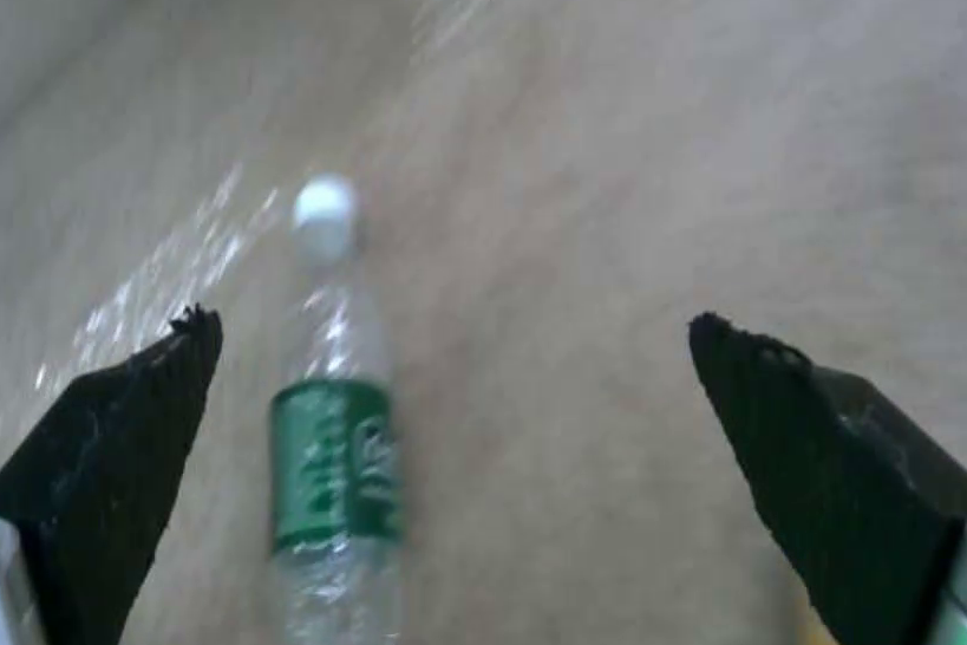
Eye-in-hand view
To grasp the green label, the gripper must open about 5 centimetres.
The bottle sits 24 centimetres from the camera.
